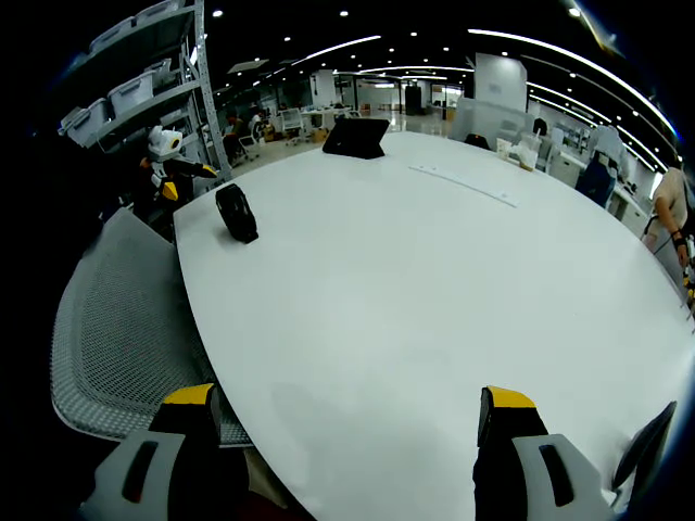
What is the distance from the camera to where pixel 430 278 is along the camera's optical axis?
25.9 centimetres

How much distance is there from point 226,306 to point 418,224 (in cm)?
29.7

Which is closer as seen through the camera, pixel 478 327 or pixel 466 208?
pixel 478 327

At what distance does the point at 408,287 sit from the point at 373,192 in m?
0.246

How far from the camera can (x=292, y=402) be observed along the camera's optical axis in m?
0.171

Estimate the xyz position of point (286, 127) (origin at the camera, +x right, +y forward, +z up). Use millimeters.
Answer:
(-1245, 3701, 2909)

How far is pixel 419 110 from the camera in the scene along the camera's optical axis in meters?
4.419

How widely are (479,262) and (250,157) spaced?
4.212 meters

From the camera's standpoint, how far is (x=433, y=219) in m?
0.346

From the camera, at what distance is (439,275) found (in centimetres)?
26.2

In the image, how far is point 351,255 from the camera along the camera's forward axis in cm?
29.9

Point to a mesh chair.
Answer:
[121,327]

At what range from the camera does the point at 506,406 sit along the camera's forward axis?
0.227 feet

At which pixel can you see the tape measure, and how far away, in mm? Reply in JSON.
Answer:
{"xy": [236, 212], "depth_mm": 337}

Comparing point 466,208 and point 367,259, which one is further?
point 466,208

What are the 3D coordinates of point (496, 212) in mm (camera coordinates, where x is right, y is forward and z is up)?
(278, 360, 121)

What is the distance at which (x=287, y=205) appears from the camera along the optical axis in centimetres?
42.0

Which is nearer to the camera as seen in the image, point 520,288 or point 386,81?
point 520,288

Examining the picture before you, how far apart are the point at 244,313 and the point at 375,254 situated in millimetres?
178
